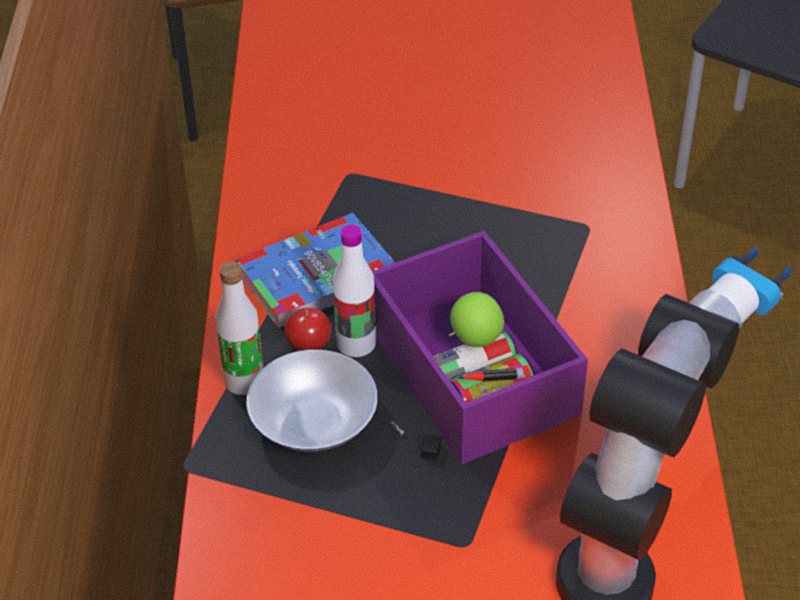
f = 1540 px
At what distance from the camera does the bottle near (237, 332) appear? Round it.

2.2 metres

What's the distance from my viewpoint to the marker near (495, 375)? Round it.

2.2 metres

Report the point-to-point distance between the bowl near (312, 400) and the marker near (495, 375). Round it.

0.3 metres

